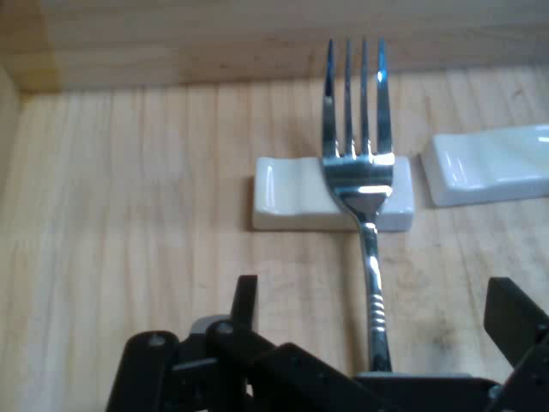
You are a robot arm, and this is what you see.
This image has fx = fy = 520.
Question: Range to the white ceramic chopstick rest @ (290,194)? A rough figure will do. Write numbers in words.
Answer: Two hundred thirty-five millimetres

